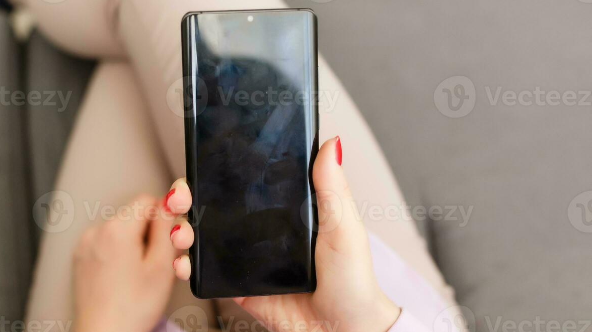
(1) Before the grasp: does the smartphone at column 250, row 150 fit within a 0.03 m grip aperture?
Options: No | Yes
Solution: No
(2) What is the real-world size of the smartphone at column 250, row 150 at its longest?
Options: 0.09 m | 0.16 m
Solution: 0.16 m
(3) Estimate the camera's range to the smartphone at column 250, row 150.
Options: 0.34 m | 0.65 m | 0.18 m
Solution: 0.34 m
